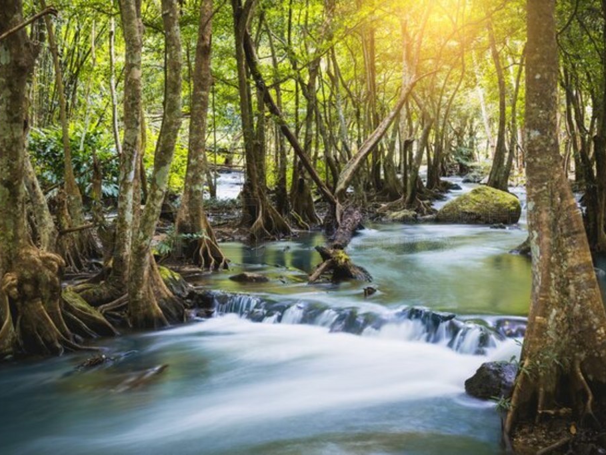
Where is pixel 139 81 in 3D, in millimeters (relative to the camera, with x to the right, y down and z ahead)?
(-2312, -2072, 8217)

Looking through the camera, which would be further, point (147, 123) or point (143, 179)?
point (147, 123)

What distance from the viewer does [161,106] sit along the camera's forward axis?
32.8 metres

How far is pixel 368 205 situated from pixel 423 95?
7.60 m

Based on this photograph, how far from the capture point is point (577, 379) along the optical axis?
4.80 meters

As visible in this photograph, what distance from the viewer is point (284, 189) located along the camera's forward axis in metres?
19.0

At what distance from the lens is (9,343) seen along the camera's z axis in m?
7.36

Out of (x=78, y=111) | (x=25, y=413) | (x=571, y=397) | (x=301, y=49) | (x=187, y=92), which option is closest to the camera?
(x=571, y=397)

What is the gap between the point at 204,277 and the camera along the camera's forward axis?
12.0 metres

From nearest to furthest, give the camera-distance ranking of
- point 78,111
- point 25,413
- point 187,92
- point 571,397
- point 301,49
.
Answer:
point 571,397 → point 25,413 → point 301,49 → point 78,111 → point 187,92

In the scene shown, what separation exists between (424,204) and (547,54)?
65.3ft

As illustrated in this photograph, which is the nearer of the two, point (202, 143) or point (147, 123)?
point (202, 143)

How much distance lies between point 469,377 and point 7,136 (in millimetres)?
6316

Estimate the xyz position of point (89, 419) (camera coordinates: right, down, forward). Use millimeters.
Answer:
(-2313, 2073, 6283)

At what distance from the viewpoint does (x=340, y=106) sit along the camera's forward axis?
22.3 m

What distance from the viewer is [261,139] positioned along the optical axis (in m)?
17.7

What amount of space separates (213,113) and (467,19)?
10131 millimetres

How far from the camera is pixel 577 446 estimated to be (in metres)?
4.60

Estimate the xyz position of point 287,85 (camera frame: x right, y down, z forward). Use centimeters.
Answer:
(-80, -712, 2905)

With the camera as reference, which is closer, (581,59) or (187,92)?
(581,59)

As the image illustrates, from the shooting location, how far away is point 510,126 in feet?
103

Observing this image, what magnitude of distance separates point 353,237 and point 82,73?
1070 cm

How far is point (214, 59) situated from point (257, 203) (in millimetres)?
9278
